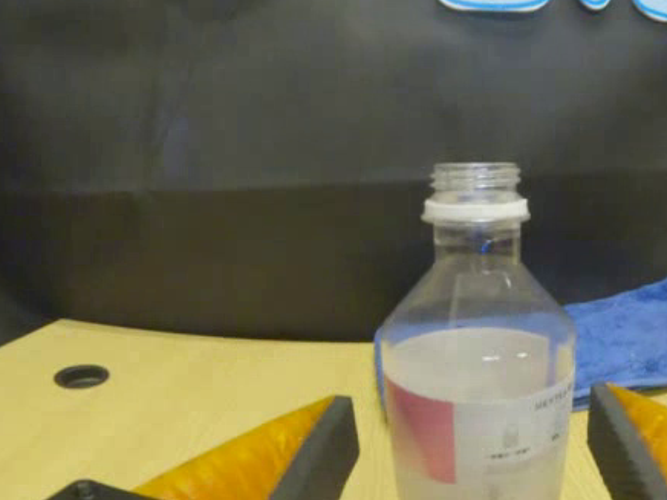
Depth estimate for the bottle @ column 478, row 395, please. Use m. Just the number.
0.132
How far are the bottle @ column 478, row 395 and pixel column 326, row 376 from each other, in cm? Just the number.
34.5
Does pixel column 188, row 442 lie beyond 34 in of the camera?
No
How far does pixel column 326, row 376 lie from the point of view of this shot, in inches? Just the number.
18.1
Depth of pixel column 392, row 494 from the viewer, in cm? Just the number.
27.4
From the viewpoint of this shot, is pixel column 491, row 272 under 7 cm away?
No
